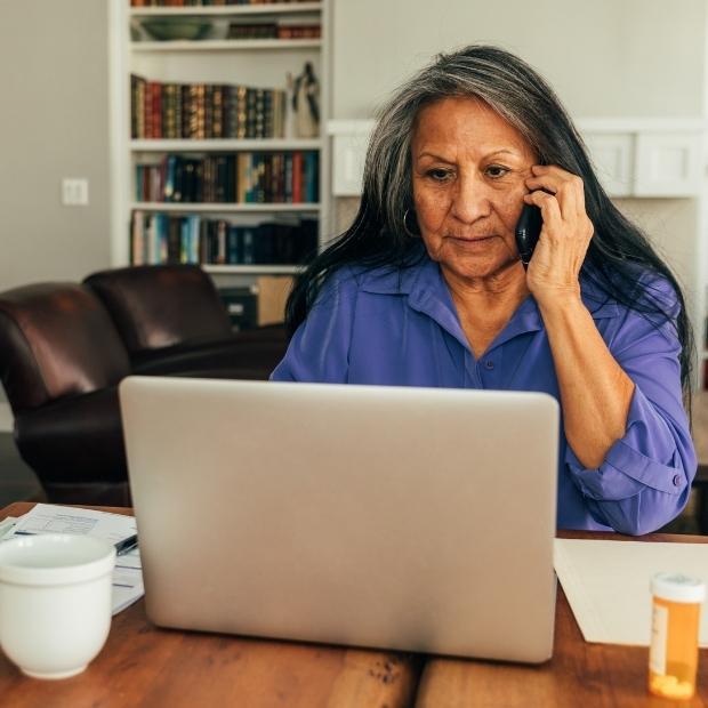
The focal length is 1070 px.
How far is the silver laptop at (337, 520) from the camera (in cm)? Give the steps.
Edges: (133, 511), (555, 528)
Real size ~ 35.1 cm
Size in pixels = sqrt((555 - 133)**2 + (528 - 511)**2) = 422 px
Depth = focal length * real size / size in pixels = 1070 * 35.1 / 422 = 89.0 cm
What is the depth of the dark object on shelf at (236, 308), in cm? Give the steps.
Edges: (238, 286), (238, 330)
Real size ~ 22.2 cm
Size in pixels = 330 - 286 = 44 px
Depth = focal length * real size / size in pixels = 1070 * 22.2 / 44 = 539.9 cm
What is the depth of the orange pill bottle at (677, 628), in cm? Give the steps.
Edges: (679, 573), (674, 699)
Real size ~ 10.2 cm
Size in pixels = sqrt((679 - 674)**2 + (699 - 573)**2) = 126 px
Depth = focal length * real size / size in pixels = 1070 * 10.2 / 126 = 86.6 cm
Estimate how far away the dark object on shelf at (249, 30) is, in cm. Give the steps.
Edges: (227, 31), (278, 31)
Real size ~ 26.5 cm
Size in pixels = 278 - 227 = 51 px
Depth = focal length * real size / size in pixels = 1070 * 26.5 / 51 = 556.0 cm
